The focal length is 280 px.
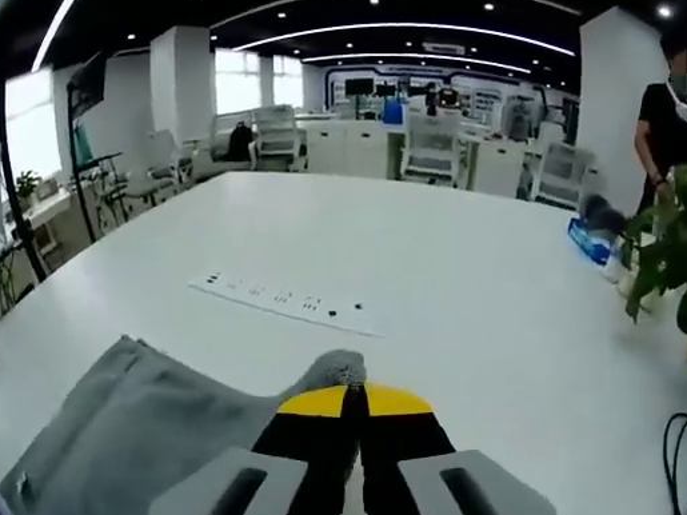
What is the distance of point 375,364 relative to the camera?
0.880 feet

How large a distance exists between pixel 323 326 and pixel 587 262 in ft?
1.753

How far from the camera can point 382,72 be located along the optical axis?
5.613 meters

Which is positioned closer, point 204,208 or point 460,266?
point 460,266

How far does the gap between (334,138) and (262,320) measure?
96.31 inches

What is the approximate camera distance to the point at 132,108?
3.168 meters

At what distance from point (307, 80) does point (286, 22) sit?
85.98 inches

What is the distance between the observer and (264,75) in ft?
17.052

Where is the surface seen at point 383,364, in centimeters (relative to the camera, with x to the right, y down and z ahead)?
(4.0, 10.8, 26.8)

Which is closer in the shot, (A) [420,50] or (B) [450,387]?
(B) [450,387]

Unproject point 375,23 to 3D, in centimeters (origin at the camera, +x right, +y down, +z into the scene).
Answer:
(53.9, -405.6, 360.3)

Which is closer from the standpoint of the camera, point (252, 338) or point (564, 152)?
point (252, 338)

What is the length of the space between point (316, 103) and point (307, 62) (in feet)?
4.162

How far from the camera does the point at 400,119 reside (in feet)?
9.503

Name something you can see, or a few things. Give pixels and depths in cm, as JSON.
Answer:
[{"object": "round white table", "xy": [467, 307], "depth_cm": 33.6}]

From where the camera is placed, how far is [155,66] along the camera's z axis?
285.9 cm

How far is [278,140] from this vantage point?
2.562 metres

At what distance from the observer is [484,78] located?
4958mm
